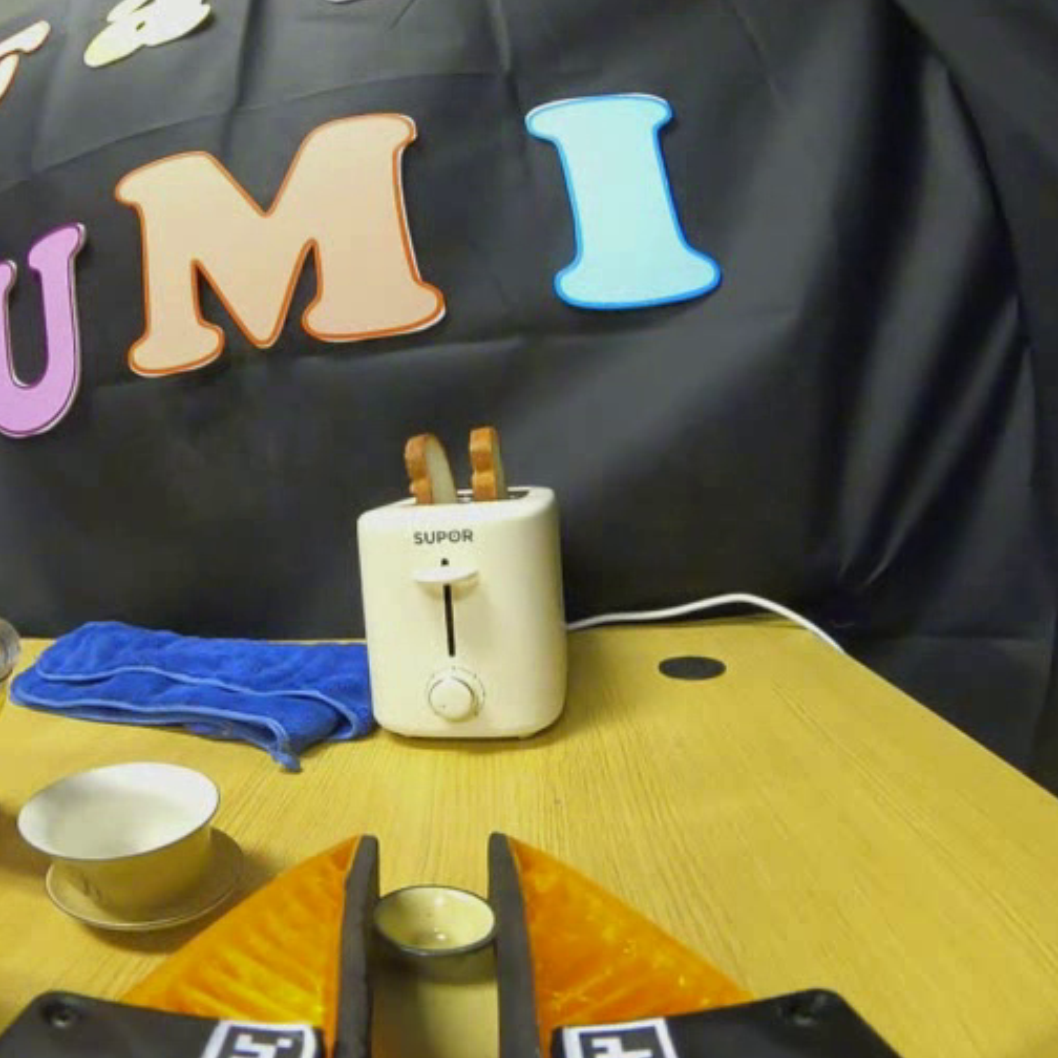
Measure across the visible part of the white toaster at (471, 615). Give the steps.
Physical size ~ 12.7 cm
Opposite edges: (366, 624), (562, 608)
Size in the image = sqrt((562 - 366)**2 + (624 - 608)**2) = 197 px
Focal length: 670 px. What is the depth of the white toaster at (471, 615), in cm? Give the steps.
Distance from the camera = focal length * physical size / size in the image = 670 * 12.7 / 197 = 43.2 cm
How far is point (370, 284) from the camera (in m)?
0.682
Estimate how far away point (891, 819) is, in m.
0.250
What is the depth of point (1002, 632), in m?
0.538
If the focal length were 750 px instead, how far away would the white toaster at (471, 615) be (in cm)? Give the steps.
Distance from the camera = focal length * physical size / size in the image = 750 * 12.7 / 197 = 48.4 cm
